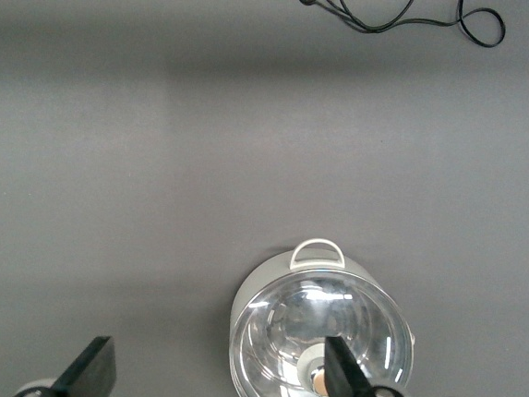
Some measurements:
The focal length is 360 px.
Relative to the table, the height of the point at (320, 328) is 2.1 cm.
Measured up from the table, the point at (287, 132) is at 0.0 cm.
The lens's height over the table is 57.5 cm.
